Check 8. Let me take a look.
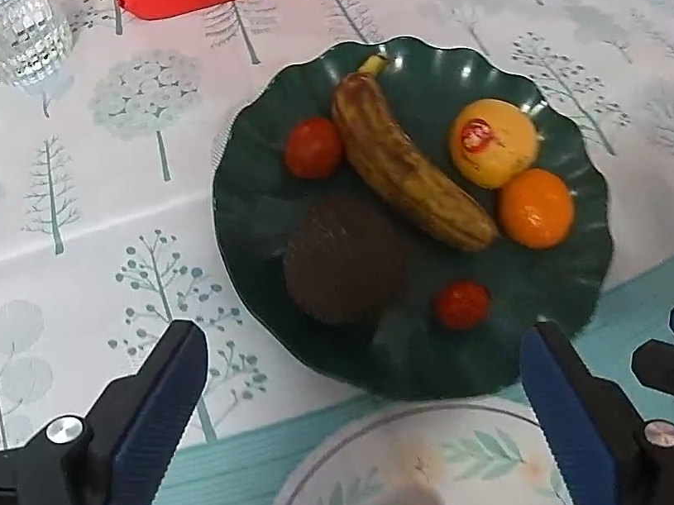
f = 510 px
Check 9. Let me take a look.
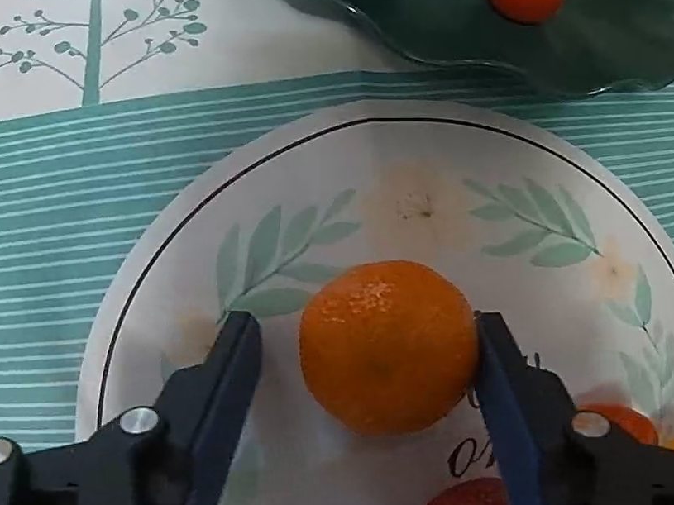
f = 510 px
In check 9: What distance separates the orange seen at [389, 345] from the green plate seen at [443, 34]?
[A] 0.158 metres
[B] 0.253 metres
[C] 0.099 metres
[C] 0.099 metres
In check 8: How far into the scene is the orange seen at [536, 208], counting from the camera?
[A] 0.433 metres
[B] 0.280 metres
[B] 0.280 metres
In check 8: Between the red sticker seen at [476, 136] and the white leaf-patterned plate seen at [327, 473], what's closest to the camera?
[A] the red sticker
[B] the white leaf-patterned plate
[B] the white leaf-patterned plate
